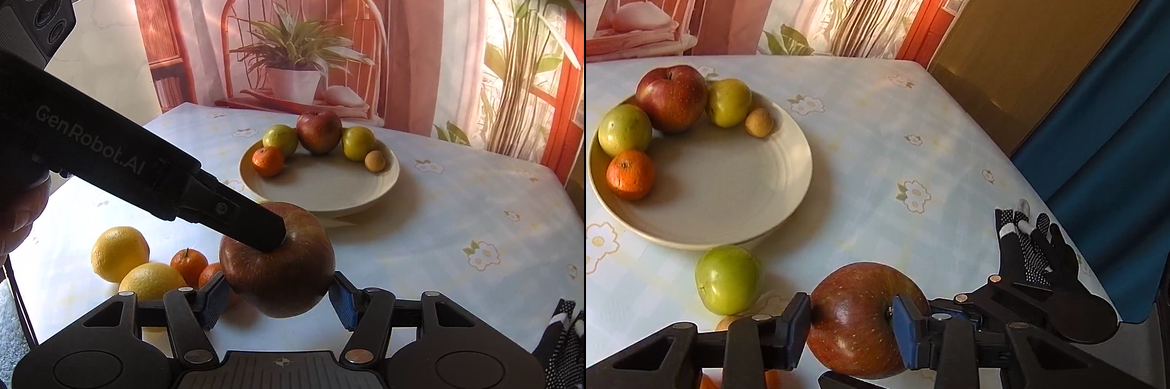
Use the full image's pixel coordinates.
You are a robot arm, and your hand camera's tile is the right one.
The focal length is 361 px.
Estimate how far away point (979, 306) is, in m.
0.187
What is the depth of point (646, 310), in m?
0.211
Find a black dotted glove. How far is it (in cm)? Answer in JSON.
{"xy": [1035, 246], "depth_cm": 37.9}
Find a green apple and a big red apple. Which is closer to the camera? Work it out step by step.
Green apple: pixel (727, 277), depth ~ 20.8 cm
Big red apple: pixel (857, 324), depth ~ 14.9 cm
Depths: 14.9 < 20.8
Answer: big red apple
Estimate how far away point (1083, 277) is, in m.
0.406
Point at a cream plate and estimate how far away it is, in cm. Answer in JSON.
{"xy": [742, 222], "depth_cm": 27.5}
